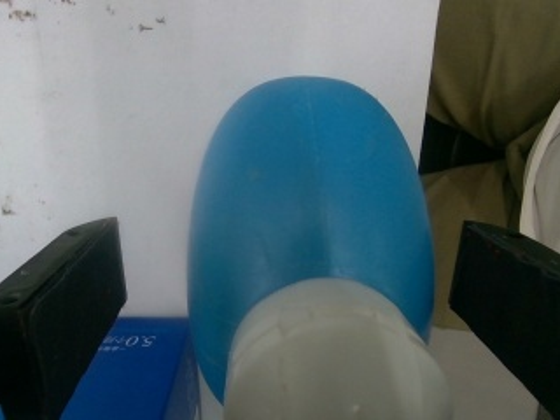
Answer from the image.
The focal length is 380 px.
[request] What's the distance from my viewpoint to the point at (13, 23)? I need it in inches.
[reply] It's 7.9 in away.
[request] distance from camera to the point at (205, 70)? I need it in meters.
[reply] Roughly 0.214 m.
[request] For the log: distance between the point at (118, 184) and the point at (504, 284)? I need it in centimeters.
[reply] Roughly 20.8 cm.
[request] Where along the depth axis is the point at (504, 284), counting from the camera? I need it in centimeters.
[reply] Depth: 8.3 cm.
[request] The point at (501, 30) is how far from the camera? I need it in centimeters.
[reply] About 31.1 cm.
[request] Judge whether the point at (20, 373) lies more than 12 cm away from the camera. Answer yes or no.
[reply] No
